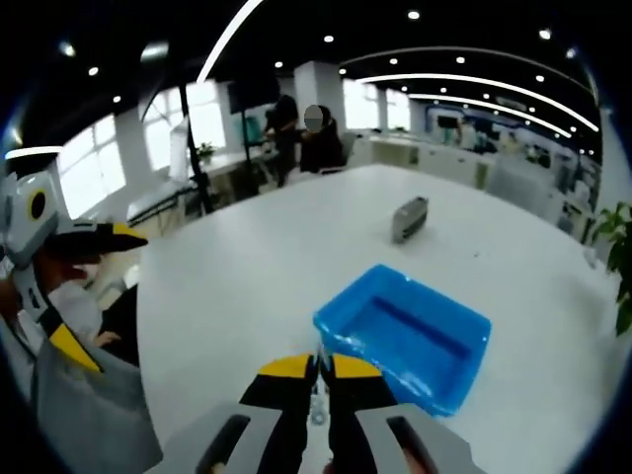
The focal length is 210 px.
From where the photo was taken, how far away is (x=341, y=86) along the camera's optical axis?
283.8 cm

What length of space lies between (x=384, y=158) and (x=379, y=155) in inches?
4.35

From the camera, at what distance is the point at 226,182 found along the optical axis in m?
2.37

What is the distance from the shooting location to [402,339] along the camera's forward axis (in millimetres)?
222

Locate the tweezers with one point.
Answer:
[316,399]

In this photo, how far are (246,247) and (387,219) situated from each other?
13.08 inches

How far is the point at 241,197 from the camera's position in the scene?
2329mm

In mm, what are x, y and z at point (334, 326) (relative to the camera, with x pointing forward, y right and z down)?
(231, 18, 88)

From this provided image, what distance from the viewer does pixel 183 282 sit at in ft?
1.12

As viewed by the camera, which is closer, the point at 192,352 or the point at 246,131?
the point at 192,352

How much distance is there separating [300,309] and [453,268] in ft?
0.89

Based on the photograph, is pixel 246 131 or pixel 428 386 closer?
pixel 428 386

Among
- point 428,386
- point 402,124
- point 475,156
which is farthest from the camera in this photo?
point 402,124

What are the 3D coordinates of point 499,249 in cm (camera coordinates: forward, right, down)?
(34.5, 40.8, -0.3)

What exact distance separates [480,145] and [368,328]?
187.76 inches

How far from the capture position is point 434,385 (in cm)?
16.5

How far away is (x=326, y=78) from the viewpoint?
8.469 feet

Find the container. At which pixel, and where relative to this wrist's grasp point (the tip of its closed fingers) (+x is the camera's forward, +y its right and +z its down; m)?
(410, 330), offset (0.104, 0.109, 0.037)

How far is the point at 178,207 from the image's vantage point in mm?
1709
